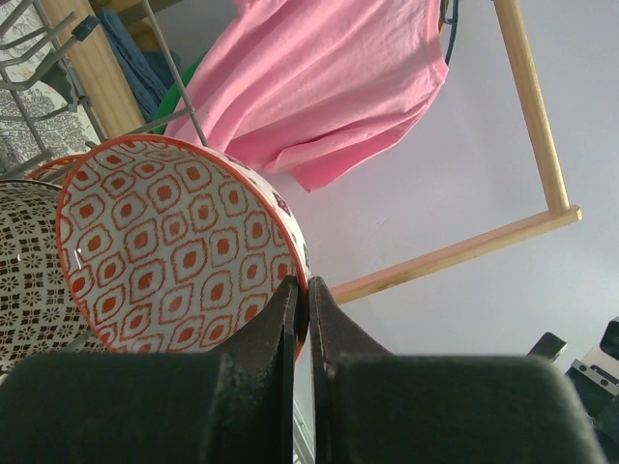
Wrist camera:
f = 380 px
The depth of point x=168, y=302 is 18.0 cm.
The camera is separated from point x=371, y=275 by 61.9 cm.
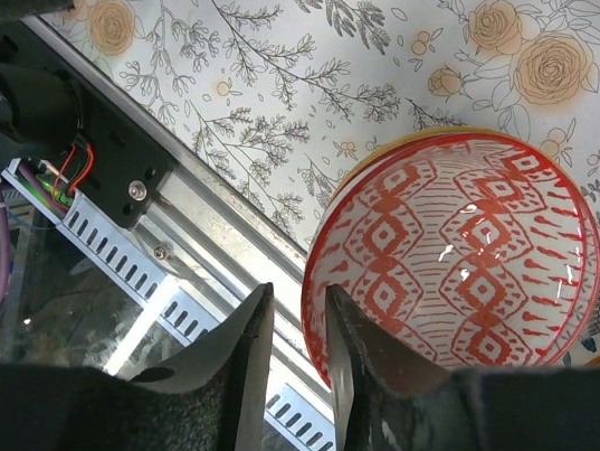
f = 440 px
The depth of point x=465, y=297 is 19.9 cm.
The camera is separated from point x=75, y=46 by 32.7 cm.
